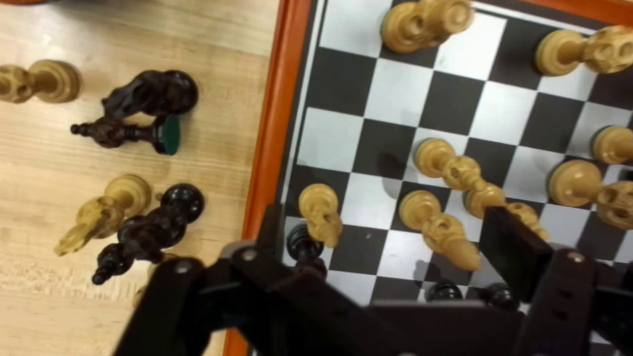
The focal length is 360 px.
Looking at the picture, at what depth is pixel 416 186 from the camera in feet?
0.886

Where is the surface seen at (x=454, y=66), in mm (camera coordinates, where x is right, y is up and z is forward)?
(93, 77, 248)

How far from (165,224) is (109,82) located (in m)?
0.111

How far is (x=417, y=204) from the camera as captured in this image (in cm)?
26.1

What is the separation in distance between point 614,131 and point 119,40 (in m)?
0.354

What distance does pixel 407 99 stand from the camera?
252mm

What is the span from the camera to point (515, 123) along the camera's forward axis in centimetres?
26.3

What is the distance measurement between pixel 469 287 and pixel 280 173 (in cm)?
18.4

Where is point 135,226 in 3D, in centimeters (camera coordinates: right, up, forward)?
(-10.4, -2.7, 20.7)

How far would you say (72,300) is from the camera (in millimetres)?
300

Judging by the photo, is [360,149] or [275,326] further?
[360,149]

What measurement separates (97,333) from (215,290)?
0.276 meters

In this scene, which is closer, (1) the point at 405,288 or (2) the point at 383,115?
(2) the point at 383,115

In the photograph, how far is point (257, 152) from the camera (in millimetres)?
261

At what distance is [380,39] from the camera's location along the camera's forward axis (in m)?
0.239

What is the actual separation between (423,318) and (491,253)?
0.249 feet

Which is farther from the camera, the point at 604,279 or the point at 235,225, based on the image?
the point at 235,225

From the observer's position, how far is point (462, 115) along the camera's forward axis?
258mm

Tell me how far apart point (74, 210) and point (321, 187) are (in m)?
0.190

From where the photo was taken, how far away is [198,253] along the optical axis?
0.967 feet

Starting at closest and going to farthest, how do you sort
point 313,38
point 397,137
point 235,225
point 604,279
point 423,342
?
1. point 423,342
2. point 604,279
3. point 313,38
4. point 397,137
5. point 235,225

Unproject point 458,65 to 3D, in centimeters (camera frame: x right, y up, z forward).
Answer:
(9.6, 7.8, 24.8)

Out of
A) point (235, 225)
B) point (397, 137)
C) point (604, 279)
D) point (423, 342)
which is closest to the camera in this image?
point (423, 342)
